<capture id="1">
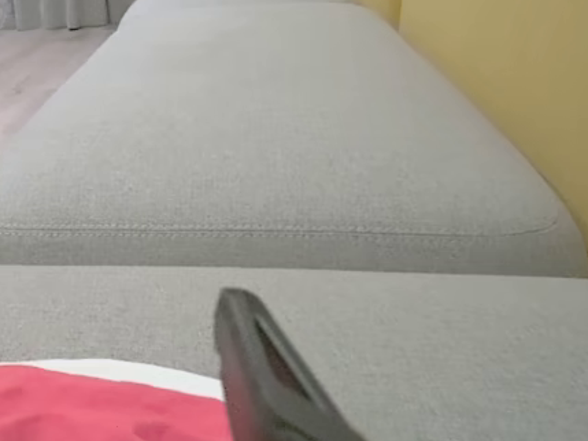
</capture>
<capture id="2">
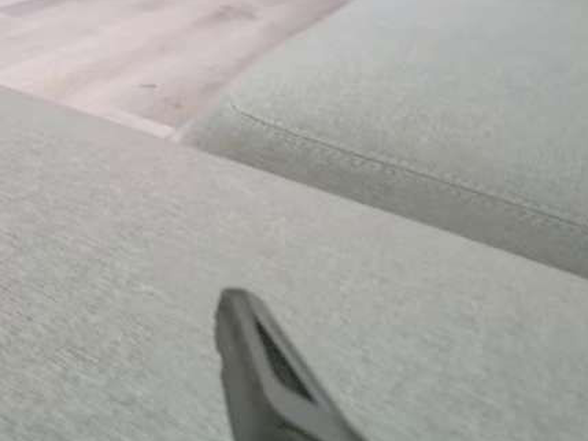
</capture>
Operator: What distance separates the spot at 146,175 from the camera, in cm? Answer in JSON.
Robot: {"result_cm": 28.2}
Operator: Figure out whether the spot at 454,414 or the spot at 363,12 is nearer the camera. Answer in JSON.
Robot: {"result": "spot at 454,414"}
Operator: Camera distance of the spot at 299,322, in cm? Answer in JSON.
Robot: {"result_cm": 21.2}
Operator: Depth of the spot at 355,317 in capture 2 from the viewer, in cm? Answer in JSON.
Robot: {"result_cm": 22.4}
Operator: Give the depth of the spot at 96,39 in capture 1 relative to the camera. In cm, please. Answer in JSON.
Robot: {"result_cm": 316.6}
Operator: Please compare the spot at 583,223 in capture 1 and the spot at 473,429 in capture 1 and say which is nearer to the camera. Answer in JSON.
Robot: {"result": "spot at 473,429 in capture 1"}
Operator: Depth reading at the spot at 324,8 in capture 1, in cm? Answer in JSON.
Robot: {"result_cm": 139.5}
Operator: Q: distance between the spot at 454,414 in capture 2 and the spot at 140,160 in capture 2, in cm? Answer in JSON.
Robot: {"result_cm": 16.8}
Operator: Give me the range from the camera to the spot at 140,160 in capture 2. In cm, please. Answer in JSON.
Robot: {"result_cm": 29.9}
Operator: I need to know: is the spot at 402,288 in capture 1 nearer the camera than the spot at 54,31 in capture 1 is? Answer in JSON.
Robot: {"result": true}
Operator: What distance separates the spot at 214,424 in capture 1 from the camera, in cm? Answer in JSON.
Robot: {"result_cm": 22.6}
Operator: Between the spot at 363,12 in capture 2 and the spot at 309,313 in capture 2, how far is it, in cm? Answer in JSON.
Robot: {"result_cm": 52.0}
